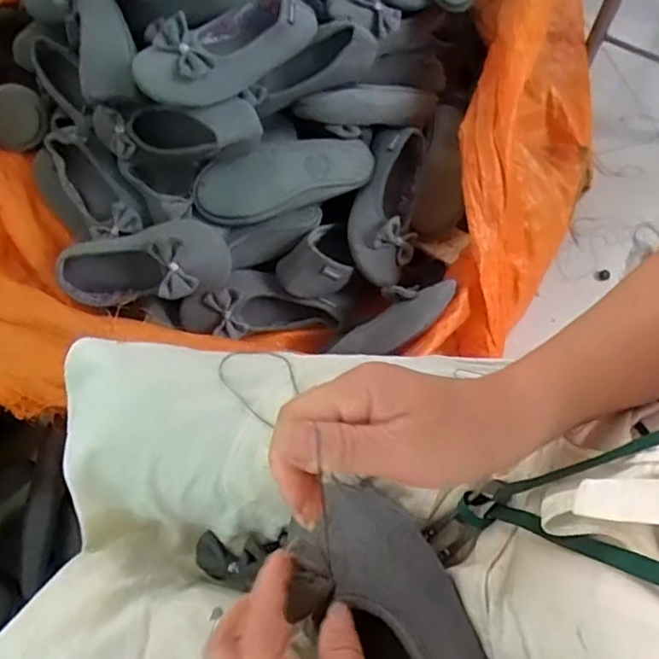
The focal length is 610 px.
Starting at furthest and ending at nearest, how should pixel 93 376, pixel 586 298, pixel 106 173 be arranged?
pixel 586 298 > pixel 106 173 > pixel 93 376

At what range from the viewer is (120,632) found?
1.257ft

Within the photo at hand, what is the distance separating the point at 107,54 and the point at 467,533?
2.174 feet

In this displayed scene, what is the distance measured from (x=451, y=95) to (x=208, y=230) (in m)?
0.511

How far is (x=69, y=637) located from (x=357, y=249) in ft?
1.884

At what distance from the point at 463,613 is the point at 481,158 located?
0.562 m

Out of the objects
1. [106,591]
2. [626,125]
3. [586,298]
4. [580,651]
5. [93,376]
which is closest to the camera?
[580,651]

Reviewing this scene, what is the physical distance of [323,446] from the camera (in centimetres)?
27.1

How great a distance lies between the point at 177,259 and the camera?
0.756 meters

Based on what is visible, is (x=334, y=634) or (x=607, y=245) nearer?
(x=334, y=634)

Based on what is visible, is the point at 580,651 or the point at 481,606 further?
the point at 481,606

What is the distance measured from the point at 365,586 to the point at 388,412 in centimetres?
13.6

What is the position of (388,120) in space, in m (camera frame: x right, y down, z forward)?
(0.085, -0.299, 0.869)

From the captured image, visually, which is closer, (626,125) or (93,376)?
(93,376)

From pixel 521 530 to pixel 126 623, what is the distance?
25.6cm

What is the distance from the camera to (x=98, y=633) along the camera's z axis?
37.9 centimetres

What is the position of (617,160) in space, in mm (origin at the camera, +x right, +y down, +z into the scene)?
(507, -297, 1067)

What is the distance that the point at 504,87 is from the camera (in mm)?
758

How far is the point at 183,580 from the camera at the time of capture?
18.32 inches

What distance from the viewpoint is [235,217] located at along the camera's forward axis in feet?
2.662

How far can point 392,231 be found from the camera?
31.55 inches

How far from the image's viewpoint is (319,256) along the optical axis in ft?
2.609

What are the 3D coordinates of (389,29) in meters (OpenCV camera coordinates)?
(0.088, -0.439, 0.887)
